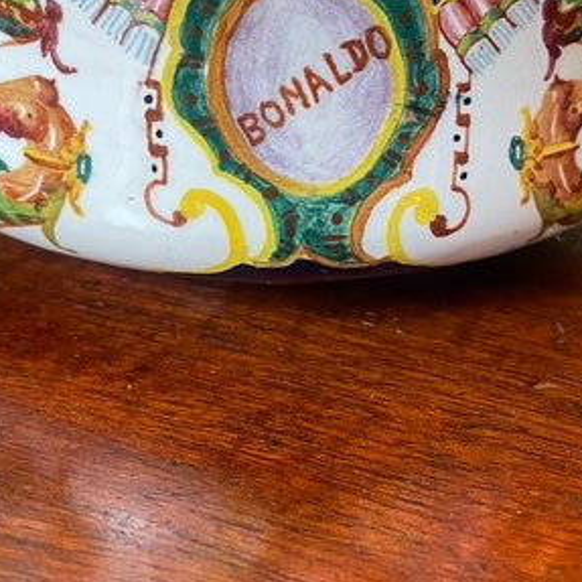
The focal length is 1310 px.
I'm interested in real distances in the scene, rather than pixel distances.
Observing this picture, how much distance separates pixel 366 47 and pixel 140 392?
0.27 feet

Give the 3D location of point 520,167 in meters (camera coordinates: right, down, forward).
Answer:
(0.05, -0.03, 0.27)

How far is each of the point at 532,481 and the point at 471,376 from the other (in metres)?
0.04

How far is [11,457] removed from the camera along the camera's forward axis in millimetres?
240

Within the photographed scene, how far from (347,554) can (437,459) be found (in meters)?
0.03

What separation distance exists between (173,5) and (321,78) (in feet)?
0.11

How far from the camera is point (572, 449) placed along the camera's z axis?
0.81ft

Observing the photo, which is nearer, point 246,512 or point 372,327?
point 246,512

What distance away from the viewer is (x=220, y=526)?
0.22 meters

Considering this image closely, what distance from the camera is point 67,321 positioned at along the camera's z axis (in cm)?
29

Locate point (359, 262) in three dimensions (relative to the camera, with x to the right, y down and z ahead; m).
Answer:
(0.01, -0.01, 0.28)

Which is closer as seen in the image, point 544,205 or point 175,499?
point 175,499

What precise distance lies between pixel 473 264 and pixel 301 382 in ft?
0.22

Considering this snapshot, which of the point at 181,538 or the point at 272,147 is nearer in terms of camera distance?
the point at 181,538

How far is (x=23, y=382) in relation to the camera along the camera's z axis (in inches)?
10.4

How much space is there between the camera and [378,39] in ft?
0.82

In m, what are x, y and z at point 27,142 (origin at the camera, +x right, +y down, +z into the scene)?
(-0.05, -0.03, 0.27)

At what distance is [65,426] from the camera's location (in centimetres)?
25

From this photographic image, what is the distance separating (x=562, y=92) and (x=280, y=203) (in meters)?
0.06

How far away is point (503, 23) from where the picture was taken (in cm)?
26

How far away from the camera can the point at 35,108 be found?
0.88 feet
